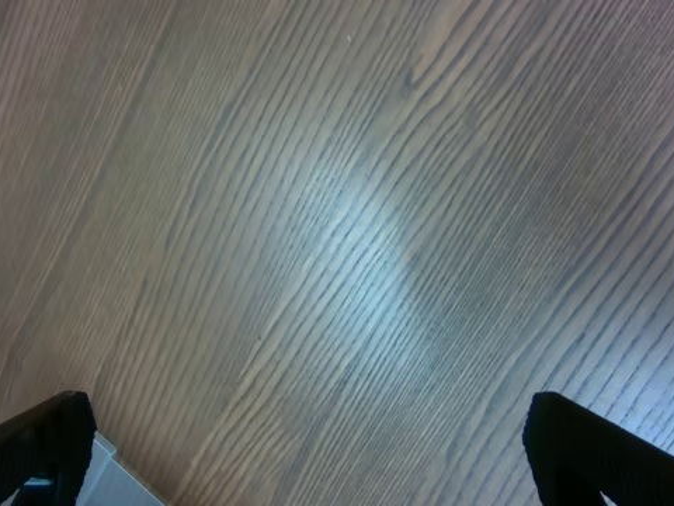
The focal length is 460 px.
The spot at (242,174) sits 36.4 cm from the camera.
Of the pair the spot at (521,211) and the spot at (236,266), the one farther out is the spot at (236,266).
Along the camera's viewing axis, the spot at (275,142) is 35.7 cm out.
